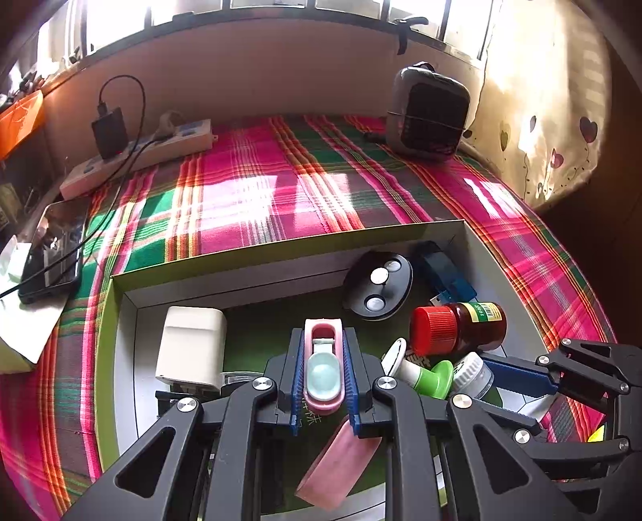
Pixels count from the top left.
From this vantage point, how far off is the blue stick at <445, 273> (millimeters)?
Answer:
around 152 mm
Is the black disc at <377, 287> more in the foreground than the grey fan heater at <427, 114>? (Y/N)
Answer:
Y
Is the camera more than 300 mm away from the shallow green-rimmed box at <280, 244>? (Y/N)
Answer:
N
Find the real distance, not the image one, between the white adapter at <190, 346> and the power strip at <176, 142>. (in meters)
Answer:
around 0.277 m
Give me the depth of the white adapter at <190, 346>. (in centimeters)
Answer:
around 10.3 cm
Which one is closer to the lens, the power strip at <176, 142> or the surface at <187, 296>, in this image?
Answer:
the surface at <187, 296>
